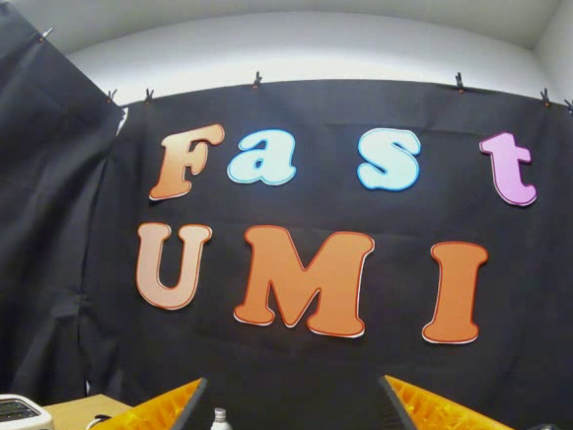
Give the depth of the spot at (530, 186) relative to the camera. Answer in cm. About 83 cm.
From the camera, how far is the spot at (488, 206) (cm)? About 84 cm.
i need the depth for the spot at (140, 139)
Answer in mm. About 1385 mm.
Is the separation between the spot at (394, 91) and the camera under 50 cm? No.
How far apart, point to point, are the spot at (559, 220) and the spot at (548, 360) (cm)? About 50 cm.
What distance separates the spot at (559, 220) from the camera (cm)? About 75 cm.
